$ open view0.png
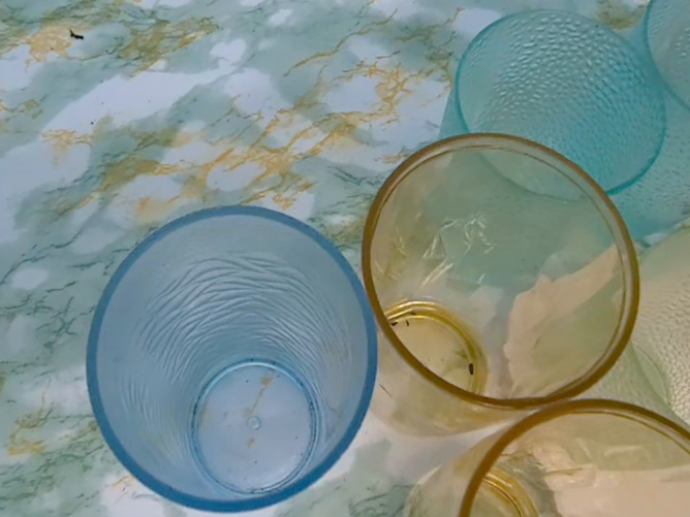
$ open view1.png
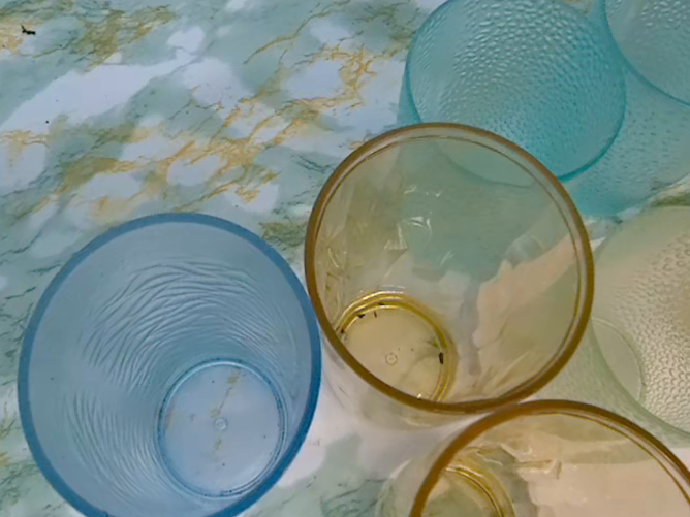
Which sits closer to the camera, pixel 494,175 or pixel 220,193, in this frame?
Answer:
pixel 494,175
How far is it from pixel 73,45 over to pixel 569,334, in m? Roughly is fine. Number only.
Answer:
0.31
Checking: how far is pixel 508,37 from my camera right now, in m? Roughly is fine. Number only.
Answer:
0.27
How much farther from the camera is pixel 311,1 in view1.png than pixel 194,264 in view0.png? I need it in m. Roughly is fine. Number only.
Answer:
0.16
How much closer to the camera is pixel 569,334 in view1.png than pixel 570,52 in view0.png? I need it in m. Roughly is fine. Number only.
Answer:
0.08
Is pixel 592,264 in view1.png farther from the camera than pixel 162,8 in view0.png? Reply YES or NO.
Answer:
NO
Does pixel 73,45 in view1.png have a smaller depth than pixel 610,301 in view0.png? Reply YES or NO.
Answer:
NO
